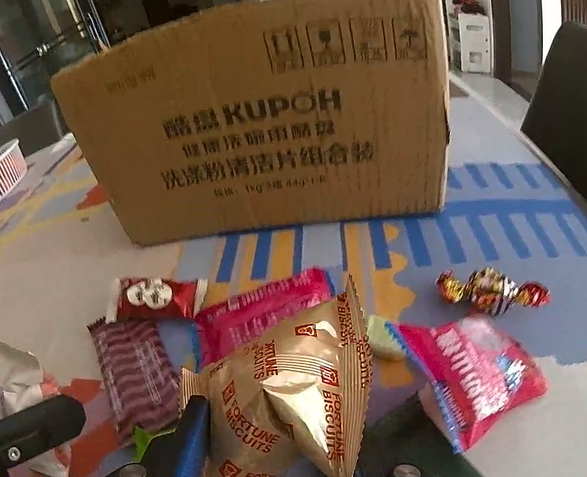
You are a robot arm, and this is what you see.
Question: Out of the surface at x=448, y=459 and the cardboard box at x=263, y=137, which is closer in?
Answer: the surface at x=448, y=459

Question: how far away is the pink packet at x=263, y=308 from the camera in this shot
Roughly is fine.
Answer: around 18 cm

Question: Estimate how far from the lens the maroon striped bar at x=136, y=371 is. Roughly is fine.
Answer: around 17 cm

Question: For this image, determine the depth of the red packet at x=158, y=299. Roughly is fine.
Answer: around 19 cm

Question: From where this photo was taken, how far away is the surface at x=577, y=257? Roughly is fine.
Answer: around 19 cm

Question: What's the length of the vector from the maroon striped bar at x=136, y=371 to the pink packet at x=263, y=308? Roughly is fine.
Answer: around 8 cm

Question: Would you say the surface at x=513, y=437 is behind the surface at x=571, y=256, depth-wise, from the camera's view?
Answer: nope

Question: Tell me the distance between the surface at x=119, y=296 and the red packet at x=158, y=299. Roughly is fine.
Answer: around 3 cm

